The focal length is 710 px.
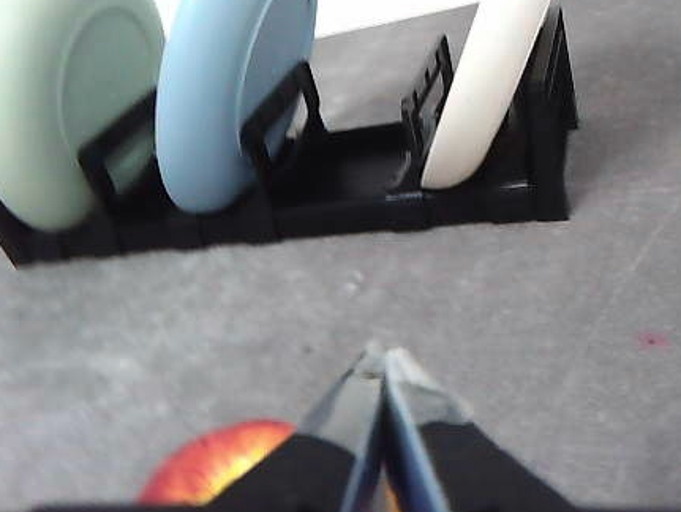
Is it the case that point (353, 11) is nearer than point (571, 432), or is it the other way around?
point (571, 432)

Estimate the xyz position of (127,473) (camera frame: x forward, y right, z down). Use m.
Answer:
(0.331, -0.095, 0.097)

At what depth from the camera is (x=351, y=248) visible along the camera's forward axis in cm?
42.6

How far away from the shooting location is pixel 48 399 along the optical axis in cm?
39.6

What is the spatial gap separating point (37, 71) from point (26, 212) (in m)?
0.097

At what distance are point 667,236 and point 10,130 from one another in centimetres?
36.1

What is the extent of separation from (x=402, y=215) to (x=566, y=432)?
0.180 metres

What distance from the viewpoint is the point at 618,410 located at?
271mm

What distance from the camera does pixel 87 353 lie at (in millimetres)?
421

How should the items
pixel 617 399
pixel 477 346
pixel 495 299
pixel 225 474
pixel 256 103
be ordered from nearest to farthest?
pixel 225 474, pixel 617 399, pixel 477 346, pixel 495 299, pixel 256 103

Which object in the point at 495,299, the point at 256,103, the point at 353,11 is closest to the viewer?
the point at 495,299

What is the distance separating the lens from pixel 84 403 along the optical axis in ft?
1.258

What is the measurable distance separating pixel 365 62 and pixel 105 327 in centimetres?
38.7

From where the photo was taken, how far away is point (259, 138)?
431 millimetres

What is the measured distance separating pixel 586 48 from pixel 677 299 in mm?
319

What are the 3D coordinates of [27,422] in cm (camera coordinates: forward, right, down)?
(38.4, -16.1, 8.6)

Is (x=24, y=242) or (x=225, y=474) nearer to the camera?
(x=225, y=474)

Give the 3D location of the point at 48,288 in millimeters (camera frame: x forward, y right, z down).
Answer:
(504, -199, 22)

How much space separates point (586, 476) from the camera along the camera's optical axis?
0.828 ft

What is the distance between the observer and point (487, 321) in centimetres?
33.6

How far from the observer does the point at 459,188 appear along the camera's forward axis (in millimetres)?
399

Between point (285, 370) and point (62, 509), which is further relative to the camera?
point (285, 370)

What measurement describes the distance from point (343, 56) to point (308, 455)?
2.243 ft
